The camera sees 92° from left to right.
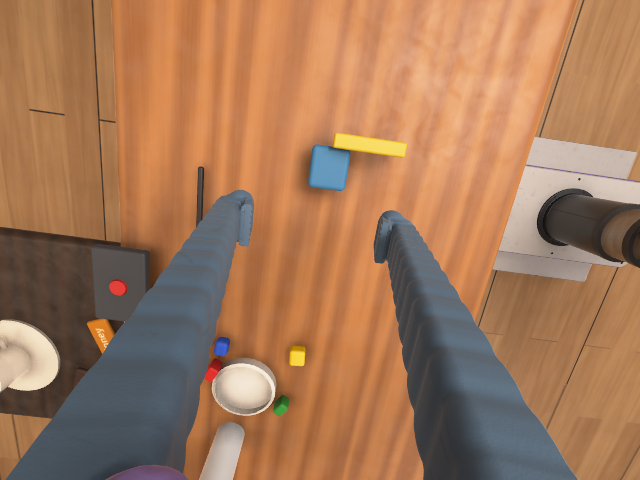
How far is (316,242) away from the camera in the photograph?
0.477 m

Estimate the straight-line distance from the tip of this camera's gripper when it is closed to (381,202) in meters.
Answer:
0.189

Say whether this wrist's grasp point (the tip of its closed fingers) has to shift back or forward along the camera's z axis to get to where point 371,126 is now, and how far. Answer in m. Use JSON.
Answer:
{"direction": "forward", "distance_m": 0.127}

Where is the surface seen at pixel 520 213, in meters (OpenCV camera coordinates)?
(0.675, -0.089, 1.039)

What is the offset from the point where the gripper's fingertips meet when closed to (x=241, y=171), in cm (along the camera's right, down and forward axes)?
(-10.9, -8.5, 14.4)

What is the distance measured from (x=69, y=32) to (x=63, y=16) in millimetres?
50

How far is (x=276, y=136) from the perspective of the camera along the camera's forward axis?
0.434m

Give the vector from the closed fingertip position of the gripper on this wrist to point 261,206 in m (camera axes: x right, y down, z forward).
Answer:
(-0.083, -0.036, 0.159)

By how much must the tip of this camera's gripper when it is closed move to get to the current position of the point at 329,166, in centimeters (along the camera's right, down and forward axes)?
(1.7, -8.0, 9.4)

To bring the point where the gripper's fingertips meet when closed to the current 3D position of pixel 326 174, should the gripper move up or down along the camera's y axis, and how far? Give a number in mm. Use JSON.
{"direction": "up", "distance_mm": 71}

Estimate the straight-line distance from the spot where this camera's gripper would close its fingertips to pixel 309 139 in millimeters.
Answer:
183

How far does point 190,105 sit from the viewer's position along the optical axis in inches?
16.63

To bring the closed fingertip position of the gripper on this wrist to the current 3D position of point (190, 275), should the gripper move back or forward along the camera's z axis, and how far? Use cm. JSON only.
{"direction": "back", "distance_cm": 18.2}

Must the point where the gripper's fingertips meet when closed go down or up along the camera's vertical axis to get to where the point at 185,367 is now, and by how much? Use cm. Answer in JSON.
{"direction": "down", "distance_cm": 4.7}

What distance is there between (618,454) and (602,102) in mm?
1807

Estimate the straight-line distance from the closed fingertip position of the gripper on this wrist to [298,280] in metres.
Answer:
0.210

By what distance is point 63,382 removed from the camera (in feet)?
2.556

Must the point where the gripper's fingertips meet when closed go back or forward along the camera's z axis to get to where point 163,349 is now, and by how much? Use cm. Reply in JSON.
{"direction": "back", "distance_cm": 22.3}

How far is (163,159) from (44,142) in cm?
117.3

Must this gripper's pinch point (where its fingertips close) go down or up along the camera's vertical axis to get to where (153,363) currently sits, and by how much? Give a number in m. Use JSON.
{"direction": "down", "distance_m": 0.044}
